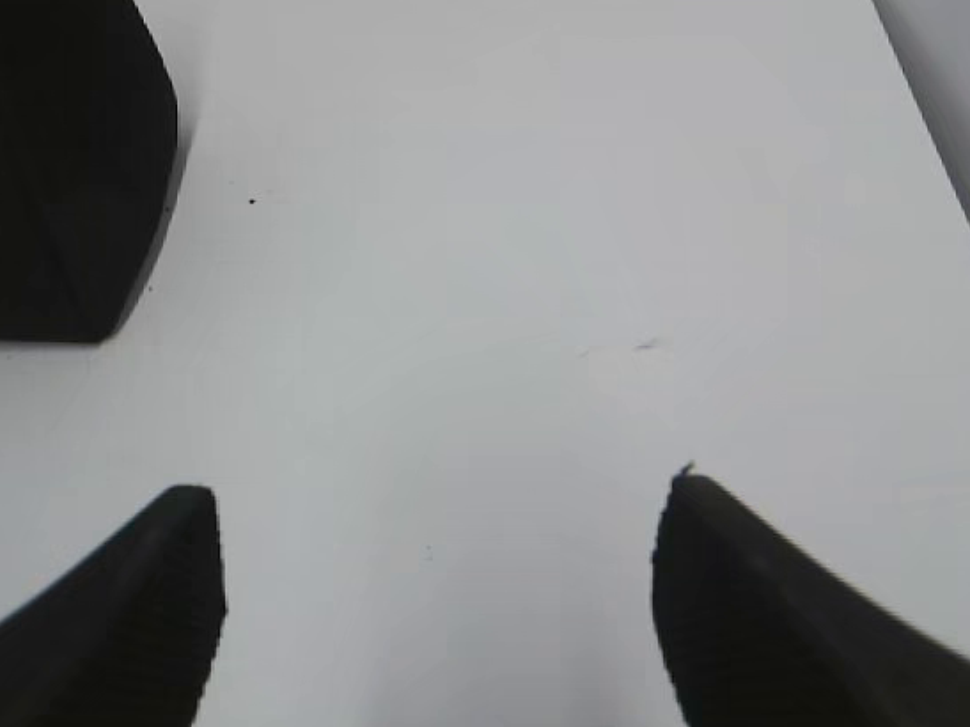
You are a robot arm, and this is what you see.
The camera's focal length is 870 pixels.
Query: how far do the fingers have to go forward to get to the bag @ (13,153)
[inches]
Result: 9.4
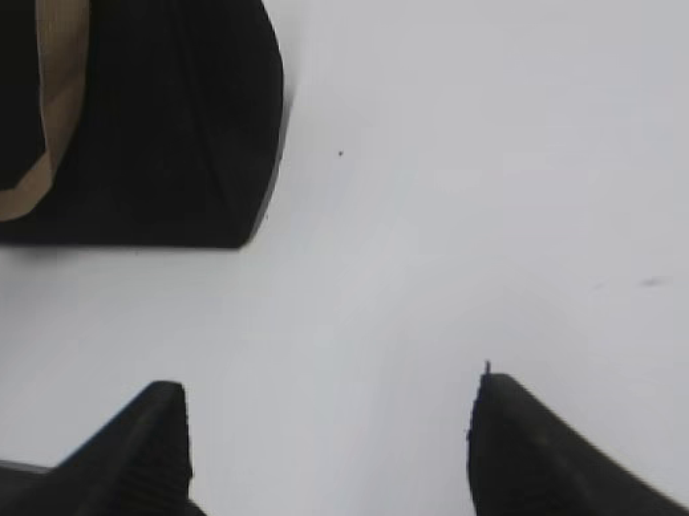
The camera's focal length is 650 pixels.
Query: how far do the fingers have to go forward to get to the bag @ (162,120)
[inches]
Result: 10.1
